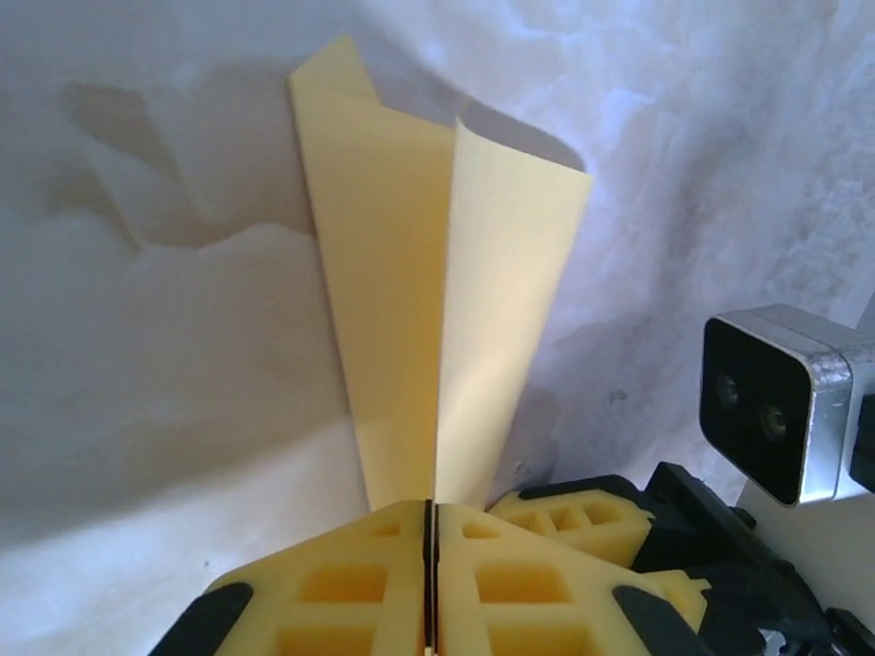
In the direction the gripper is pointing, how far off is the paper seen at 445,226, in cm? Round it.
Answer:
~3cm
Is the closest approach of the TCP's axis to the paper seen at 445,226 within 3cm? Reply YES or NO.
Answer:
NO
